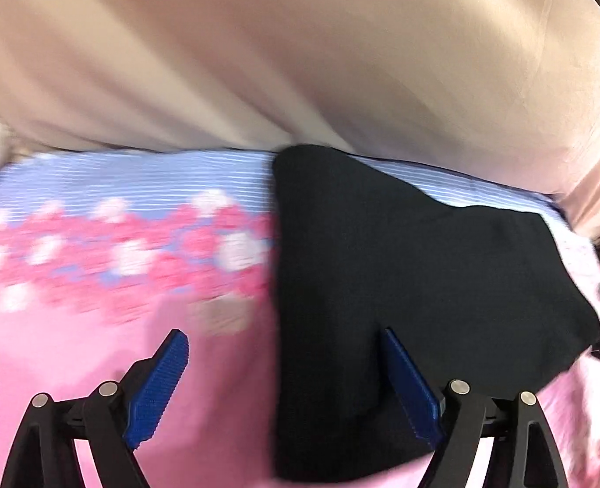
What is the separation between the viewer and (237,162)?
0.203 m

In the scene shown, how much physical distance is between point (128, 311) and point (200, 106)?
13.9cm

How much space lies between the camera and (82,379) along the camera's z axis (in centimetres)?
9.4

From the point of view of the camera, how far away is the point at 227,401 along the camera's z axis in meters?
0.108

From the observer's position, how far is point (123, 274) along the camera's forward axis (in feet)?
0.469

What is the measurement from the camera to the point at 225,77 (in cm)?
13.6

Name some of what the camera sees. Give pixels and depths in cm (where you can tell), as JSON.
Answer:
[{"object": "pink floral bedsheet", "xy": [64, 360]}, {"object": "black pants", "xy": [392, 281]}, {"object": "beige curtain", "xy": [283, 54], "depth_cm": 12.1}]

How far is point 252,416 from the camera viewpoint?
0.105 meters

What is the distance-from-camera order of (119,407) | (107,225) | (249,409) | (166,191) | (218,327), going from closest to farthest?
1. (119,407)
2. (249,409)
3. (218,327)
4. (107,225)
5. (166,191)

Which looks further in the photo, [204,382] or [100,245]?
[100,245]

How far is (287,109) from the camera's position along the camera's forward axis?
0.161m

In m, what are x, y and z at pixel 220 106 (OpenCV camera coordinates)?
(-0.051, -0.093, 0.157)

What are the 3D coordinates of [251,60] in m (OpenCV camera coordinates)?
(-0.026, -0.105, 0.125)

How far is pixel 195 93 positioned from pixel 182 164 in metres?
0.070

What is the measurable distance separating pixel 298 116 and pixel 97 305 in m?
0.178

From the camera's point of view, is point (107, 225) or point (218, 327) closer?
point (218, 327)

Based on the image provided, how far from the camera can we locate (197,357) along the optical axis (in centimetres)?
12.0

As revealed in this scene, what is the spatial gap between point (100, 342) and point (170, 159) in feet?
0.515
